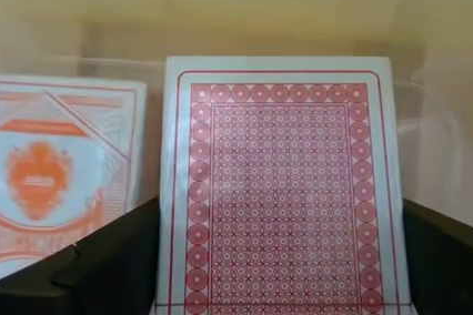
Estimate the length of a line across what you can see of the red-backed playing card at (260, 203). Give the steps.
Real span ≈ 6.5 cm
Opposite edges: (160, 203), (402, 203)
Span in the image = 402 - 160 = 242 px
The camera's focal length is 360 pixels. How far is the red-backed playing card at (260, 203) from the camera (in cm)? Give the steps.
Distance = focal length · real span / span in the image = 360 · 6.5 / 242 = 9.7 cm
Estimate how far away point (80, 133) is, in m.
0.12
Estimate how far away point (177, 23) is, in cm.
13.8
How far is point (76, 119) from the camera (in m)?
0.12
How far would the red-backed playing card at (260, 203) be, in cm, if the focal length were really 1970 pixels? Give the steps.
Distance = focal length · real span / span in the image = 1970 · 6.5 / 242 = 52.9 cm
